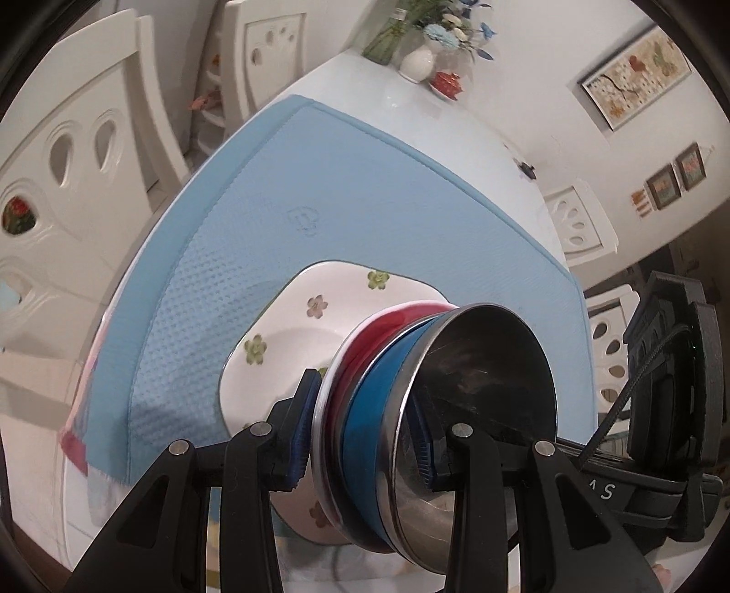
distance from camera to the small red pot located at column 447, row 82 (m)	0.607
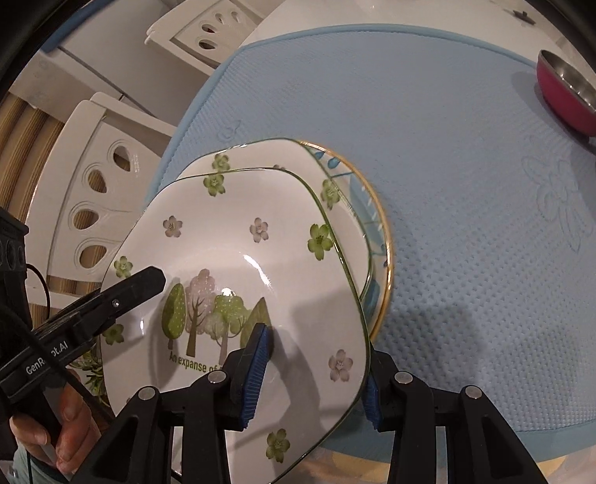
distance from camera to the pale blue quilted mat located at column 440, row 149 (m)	0.156
